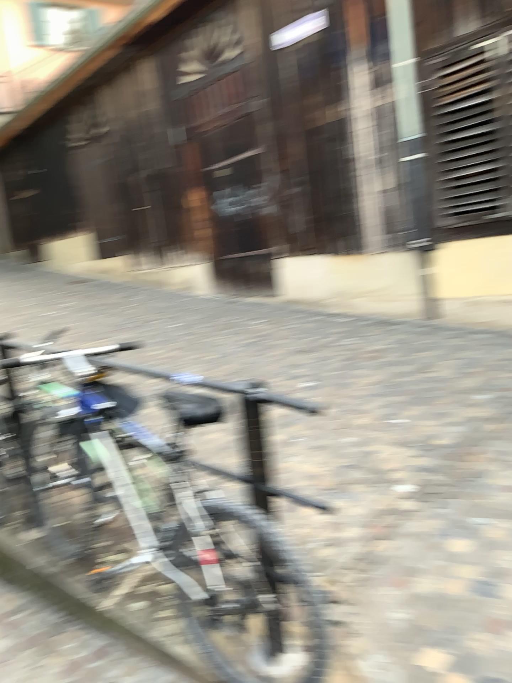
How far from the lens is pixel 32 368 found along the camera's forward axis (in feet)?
8.89

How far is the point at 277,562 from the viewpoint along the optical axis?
74.6 inches

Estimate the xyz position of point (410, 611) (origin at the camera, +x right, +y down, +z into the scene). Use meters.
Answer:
(0.57, 1.01, 2.13)

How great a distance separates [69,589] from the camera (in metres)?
2.42

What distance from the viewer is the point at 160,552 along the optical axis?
2010 millimetres

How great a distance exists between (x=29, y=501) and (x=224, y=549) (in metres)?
1.22

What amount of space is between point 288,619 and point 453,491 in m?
1.33

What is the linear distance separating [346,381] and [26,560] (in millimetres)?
2851

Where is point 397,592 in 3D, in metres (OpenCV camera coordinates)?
(0.55, 0.99, 2.24)

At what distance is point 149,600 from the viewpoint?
2.17 meters

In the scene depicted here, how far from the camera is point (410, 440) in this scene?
354cm

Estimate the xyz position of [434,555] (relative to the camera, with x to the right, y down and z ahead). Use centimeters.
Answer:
(76, 92, 244)

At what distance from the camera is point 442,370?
15.8ft

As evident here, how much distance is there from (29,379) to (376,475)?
188 centimetres

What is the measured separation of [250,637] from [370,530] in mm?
929

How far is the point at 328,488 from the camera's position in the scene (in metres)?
3.08

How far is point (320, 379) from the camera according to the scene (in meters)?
4.89
